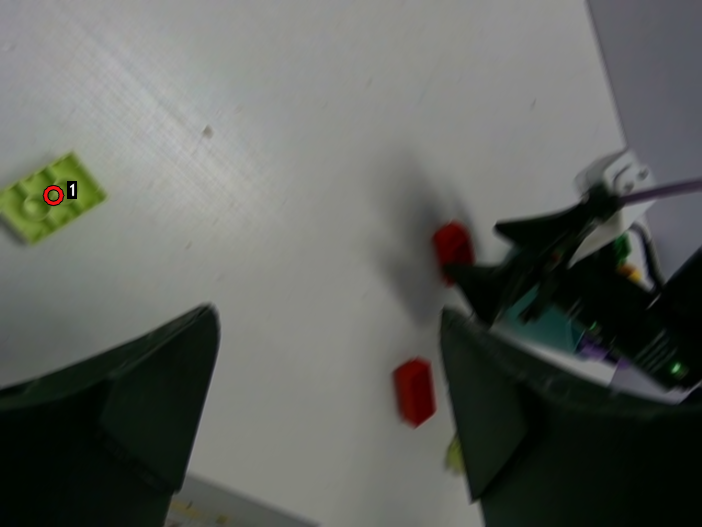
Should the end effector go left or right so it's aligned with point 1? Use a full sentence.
Point 1 is positioned to the gripper's left.
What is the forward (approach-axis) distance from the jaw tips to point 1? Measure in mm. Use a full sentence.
Along the gripper's pointing direction, point 1 lies ahead of the fingertips by 96 mm.
